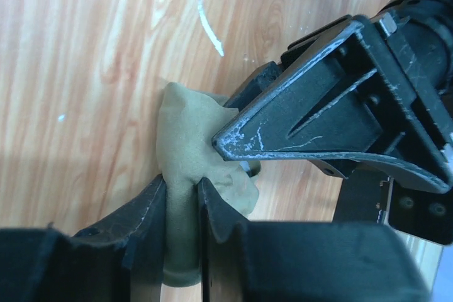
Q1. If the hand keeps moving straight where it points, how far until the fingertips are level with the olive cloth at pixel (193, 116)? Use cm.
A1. ~1.2 centimetres.

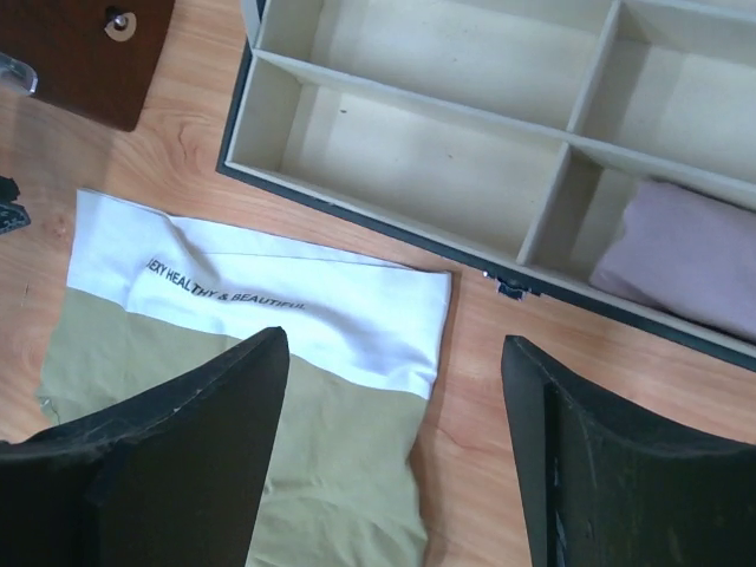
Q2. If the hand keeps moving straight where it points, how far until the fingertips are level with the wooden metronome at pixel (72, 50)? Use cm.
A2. ~20.7 centimetres.

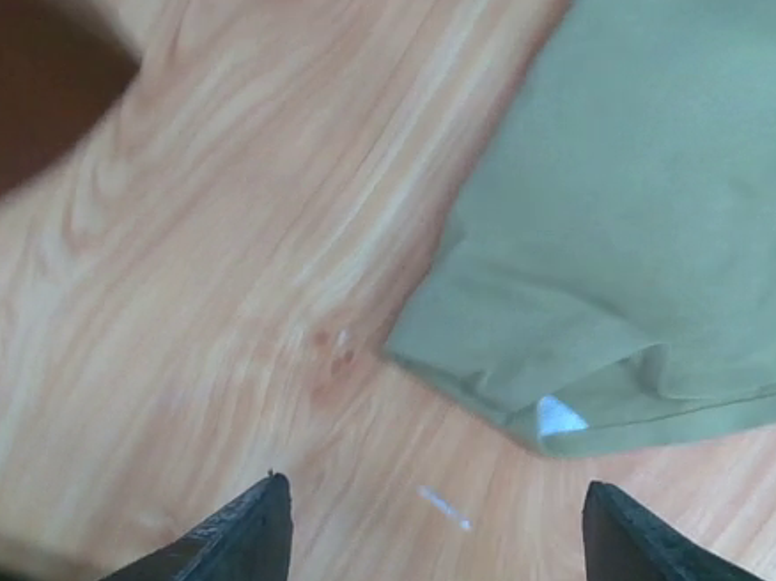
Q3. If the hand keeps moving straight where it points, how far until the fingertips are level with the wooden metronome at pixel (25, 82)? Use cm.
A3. ~14.1 centimetres.

